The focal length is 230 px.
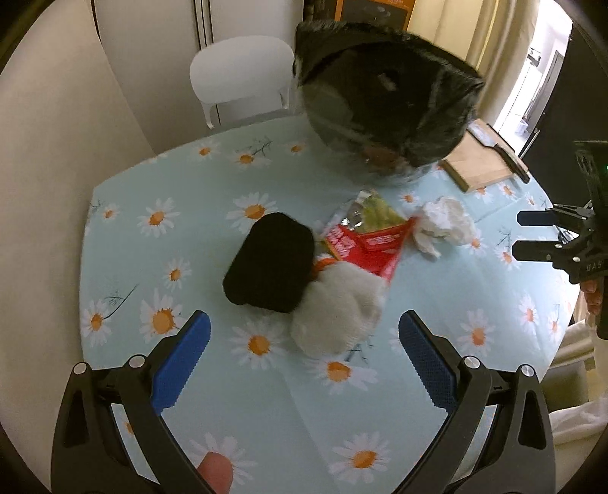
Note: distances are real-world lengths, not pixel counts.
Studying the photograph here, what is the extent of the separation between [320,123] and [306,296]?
20.4 centimetres

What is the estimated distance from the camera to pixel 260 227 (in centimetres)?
19.5

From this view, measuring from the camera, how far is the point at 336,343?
16.2 centimetres

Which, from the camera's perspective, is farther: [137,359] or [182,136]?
[182,136]

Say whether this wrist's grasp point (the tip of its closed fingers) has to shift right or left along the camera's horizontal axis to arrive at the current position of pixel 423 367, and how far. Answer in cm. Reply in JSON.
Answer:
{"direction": "right", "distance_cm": 5.1}

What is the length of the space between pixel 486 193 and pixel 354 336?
0.374 metres

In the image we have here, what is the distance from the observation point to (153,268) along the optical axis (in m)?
0.226

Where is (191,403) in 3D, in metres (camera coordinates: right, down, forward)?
(-0.104, 0.145, 0.164)

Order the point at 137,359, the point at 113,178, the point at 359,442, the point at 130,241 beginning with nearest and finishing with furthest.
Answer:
the point at 137,359 < the point at 359,442 < the point at 130,241 < the point at 113,178

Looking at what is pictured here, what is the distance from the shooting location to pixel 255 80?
741mm

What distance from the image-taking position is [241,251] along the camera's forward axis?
0.620 ft

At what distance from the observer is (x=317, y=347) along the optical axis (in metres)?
0.171

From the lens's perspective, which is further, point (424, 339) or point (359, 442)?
point (359, 442)

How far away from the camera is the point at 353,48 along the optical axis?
0.448 feet

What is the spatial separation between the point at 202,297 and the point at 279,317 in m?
0.080

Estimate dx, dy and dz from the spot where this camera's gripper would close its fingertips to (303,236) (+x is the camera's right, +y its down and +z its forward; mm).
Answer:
(1, -43, 65)

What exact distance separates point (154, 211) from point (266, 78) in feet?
2.591

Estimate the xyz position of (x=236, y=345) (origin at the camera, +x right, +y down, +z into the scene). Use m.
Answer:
(-0.061, 0.090, 0.196)

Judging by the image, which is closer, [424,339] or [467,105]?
[424,339]

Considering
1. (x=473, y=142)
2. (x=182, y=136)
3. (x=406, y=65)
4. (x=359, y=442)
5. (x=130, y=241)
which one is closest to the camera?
(x=406, y=65)

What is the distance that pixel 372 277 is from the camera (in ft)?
0.560

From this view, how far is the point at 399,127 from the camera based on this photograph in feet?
0.611

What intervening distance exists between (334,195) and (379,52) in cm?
18.1

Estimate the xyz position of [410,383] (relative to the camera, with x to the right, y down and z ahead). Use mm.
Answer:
(105, 133, 182)

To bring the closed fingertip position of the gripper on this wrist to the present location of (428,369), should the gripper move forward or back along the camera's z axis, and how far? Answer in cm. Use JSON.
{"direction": "back", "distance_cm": 5.5}

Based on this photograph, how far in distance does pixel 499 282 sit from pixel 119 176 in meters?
0.616

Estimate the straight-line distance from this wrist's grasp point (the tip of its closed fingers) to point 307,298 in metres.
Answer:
0.052
